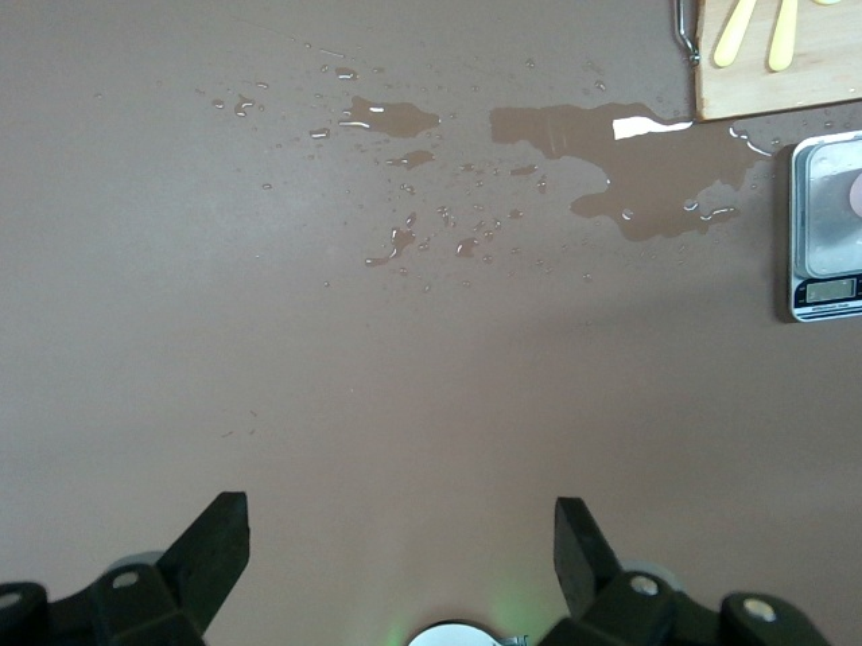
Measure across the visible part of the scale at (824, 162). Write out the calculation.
Actual span ≈ 20.0 cm
Edges: (825, 136), (825, 318)
Apparent span = 318 - 136 = 182 px
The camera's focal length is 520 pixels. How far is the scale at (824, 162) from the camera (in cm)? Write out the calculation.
Depth = focal length × actual span / apparent span = 520 × 20.0 / 182 = 57.1 cm
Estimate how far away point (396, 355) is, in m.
0.632
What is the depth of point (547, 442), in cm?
65.4
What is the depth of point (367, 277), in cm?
61.1
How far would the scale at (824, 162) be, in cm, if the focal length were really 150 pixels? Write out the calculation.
Depth = focal length × actual span / apparent span = 150 × 20.0 / 182 = 16.5 cm
